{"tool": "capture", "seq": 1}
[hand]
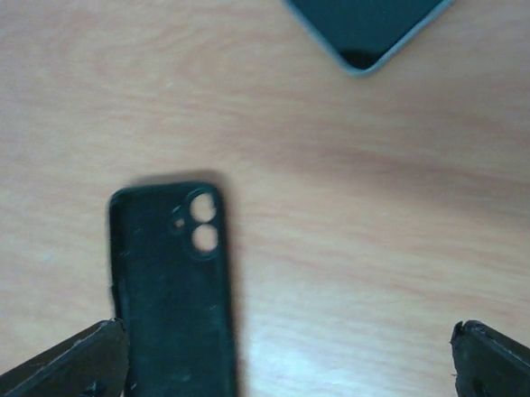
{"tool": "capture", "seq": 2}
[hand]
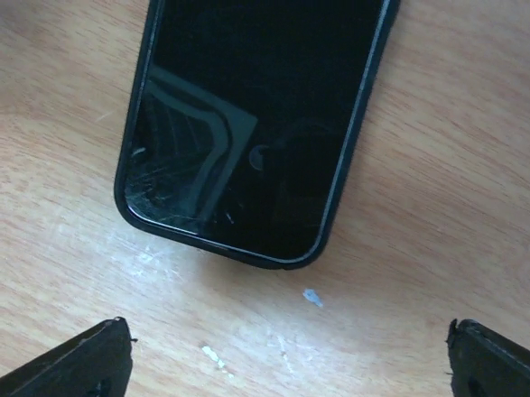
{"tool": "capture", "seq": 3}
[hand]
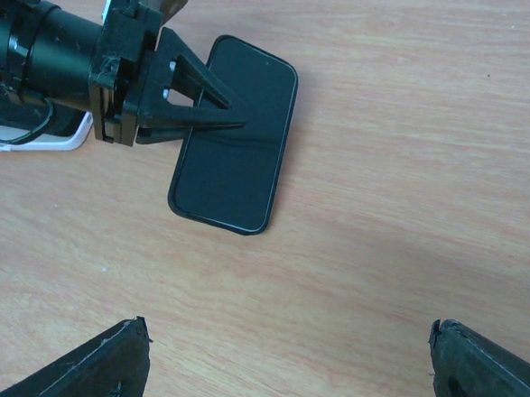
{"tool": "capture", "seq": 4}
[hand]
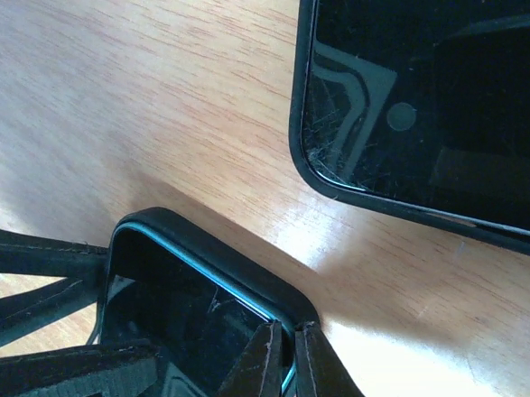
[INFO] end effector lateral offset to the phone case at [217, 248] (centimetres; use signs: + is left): 2
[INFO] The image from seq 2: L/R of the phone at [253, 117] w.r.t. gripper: left
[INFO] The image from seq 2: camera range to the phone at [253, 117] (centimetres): 12
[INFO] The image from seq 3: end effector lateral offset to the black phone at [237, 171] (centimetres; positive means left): 4
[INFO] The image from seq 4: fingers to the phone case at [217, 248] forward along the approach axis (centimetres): 2
